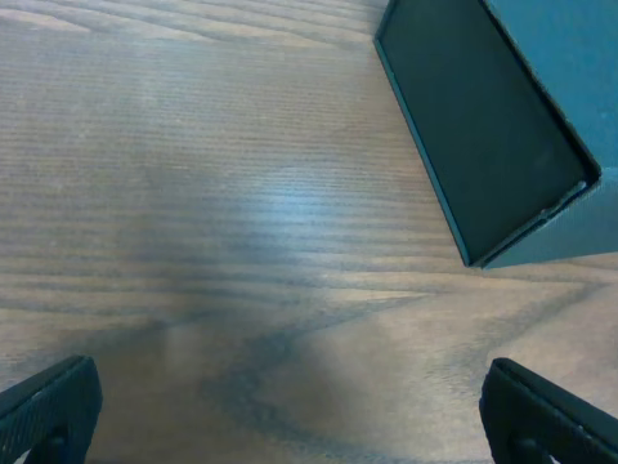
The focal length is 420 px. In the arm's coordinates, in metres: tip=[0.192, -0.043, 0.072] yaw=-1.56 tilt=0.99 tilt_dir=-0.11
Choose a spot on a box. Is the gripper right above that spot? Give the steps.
Box: at (543, 84)
Where the gripper would land: (245, 420)
Gap right in the image ≈ 0.104 m
Gap up in the image ≈ 0.118 m
Image right, in the arm's axes = (cos(yaw), sin(yaw)) = (cos(-1.56), sin(-1.56)) = (0.011, -1.000)
Image up, in the arm's axes = (-sin(yaw), cos(yaw)) = (1.000, 0.011)
Move = gap right × image right + gap up × image up = 0.104 × (0.011, -1.000) + 0.118 × (1.000, 0.011) = (0.119, -0.103) m
Target = tip + move = (0.192, -0.043) + (0.119, -0.103) = (0.311, -0.146) m
Length of the move = √(0.119² + (-0.103)²) = 0.157 m
Lined up (within 0.02 m)? 0.157 ≥ 0.02, so no
